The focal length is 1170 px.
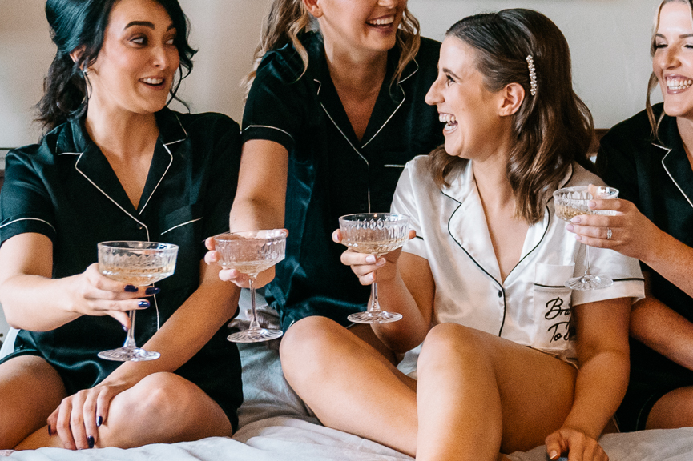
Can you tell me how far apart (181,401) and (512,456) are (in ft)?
1.93

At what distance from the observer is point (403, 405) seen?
78.9 inches

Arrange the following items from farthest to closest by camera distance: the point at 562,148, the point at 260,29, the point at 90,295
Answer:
1. the point at 260,29
2. the point at 562,148
3. the point at 90,295

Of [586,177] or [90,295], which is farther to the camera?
[586,177]

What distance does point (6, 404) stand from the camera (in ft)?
7.08

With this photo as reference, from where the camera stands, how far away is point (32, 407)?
2.22 metres

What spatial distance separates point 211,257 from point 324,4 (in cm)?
77

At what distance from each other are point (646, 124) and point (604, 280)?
50cm

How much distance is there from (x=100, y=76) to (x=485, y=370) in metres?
1.03

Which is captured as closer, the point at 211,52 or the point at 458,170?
the point at 458,170

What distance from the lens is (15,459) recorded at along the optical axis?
1922 millimetres

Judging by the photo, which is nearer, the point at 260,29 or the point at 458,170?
the point at 458,170

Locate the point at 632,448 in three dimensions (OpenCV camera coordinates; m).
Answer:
(0.50, 0.38, 2.04)

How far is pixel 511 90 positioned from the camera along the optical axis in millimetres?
2257

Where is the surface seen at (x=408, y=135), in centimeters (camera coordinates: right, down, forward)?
(14, -21, 258)

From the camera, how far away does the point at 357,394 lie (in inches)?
81.0

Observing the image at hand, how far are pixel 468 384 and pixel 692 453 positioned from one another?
0.43m

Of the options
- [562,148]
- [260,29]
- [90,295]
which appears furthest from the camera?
[260,29]

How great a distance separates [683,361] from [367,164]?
785mm

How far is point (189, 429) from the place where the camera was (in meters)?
2.14

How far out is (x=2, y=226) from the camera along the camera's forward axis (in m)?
2.35

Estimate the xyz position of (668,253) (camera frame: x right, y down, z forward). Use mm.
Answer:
(587, 41, 2114)

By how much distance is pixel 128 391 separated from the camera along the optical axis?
2.10 meters
